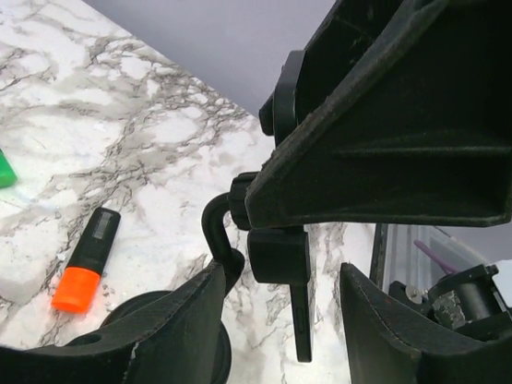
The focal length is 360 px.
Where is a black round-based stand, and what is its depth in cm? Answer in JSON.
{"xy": [222, 362], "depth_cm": 31.2}
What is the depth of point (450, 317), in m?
0.362
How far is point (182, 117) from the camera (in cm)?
50.1
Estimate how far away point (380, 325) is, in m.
0.083
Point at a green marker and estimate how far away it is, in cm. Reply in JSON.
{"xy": [6, 174], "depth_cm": 31.3}
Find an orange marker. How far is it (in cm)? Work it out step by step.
Location: (80, 279)
Edges: (72, 254), (103, 267)
Apparent size = √((103 − 72)² + (267 − 254)²) = 34 px
Actual size ≈ 2.7 cm
Distance = focal length × actual size ÷ apparent size = 360 × 2.7 ÷ 34 = 28.6 cm
